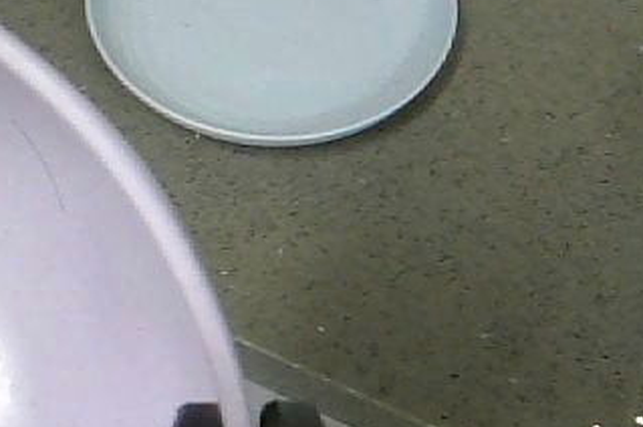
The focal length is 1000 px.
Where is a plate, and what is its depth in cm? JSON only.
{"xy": [275, 7], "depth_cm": 62.6}
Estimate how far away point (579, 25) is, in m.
0.634
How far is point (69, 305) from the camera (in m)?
0.155
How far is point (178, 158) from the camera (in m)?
0.567
